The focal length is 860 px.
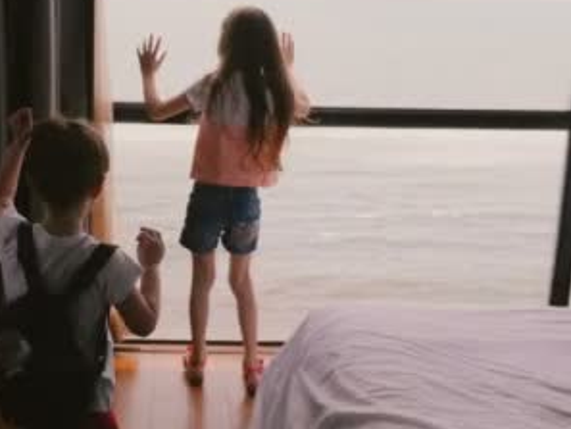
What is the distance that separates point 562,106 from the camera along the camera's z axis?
11.0 ft

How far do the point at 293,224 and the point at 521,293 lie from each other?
1.80 m

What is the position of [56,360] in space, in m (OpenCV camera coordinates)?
(-0.40, 0.26, 1.50)

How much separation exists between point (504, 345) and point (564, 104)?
5.82 ft

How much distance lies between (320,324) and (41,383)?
658mm

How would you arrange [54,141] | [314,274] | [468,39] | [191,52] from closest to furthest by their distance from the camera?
[54,141] → [314,274] → [191,52] → [468,39]

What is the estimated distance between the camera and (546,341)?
72.7 inches

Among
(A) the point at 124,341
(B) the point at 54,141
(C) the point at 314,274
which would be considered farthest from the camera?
(C) the point at 314,274

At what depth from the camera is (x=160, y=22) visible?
10.9 m

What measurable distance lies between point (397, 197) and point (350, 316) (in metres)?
5.75

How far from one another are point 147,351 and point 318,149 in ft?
20.3

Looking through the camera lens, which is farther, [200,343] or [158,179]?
[158,179]

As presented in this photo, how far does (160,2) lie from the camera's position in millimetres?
11267

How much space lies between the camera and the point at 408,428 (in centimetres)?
139

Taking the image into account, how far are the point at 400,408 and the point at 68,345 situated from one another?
579mm

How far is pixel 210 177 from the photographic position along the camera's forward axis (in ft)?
9.10

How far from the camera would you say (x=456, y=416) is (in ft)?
4.75

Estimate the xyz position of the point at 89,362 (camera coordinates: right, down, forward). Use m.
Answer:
(-0.35, 0.27, 1.54)

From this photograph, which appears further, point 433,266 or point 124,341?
point 433,266

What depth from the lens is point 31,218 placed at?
2.69 m

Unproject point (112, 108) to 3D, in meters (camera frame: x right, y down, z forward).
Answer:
(-0.59, -0.36, 2.92)

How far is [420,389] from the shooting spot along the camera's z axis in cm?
154
